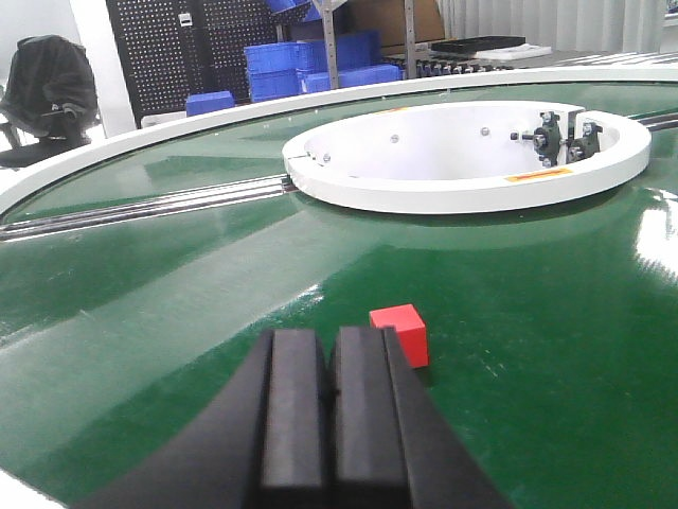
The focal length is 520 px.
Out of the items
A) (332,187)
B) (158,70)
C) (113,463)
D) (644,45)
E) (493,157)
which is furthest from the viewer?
(158,70)

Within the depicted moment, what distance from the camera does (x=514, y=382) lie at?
14.41 inches

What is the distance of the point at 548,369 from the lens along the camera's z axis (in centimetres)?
37.4

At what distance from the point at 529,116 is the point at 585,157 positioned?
0.657 ft

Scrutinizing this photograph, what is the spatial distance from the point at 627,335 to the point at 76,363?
17.53 inches

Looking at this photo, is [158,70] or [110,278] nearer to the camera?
[110,278]

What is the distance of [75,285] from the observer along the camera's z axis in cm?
60.0

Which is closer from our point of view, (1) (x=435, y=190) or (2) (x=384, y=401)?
(2) (x=384, y=401)

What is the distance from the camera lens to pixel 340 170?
114.6 centimetres

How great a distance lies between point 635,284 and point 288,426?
1.539 ft

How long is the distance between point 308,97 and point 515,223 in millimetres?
1173

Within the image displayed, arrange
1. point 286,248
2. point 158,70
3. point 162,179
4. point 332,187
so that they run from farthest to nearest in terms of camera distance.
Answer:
point 158,70, point 162,179, point 332,187, point 286,248

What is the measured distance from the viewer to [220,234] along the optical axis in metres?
0.697

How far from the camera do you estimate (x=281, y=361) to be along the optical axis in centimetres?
10.4

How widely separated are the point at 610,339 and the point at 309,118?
1.230m

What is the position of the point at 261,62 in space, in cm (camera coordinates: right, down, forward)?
(-44.1, -113.2, 351.4)

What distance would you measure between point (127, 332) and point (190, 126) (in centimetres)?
109.9

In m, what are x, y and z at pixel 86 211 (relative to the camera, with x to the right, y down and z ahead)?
(-0.392, -0.032, 0.859)

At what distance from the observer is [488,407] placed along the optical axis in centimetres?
34.6

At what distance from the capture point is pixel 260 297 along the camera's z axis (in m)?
0.520

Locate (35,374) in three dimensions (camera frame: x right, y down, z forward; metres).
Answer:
(-0.245, 0.121, 0.443)

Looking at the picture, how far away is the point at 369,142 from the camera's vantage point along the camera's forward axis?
1200 mm

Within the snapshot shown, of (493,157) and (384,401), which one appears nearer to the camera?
(384,401)
